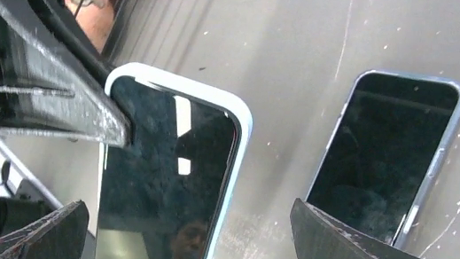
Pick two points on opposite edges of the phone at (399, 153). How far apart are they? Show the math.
True size ≈ 7.7 cm
Edge pixels: (335, 126), (438, 170)
Size in the image = √((438 − 335)² + (170 − 126)²) = 112 px
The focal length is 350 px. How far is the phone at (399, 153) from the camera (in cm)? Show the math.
Distance = focal length × true size / size in the image = 350 × 7.7 / 112 = 24.1 cm
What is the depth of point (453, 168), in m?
0.230
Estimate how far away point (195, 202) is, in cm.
16.4
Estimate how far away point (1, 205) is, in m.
0.456
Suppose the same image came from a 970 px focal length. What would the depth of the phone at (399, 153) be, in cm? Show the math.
Distance = focal length × true size / size in the image = 970 × 7.7 / 112 = 66.7 cm
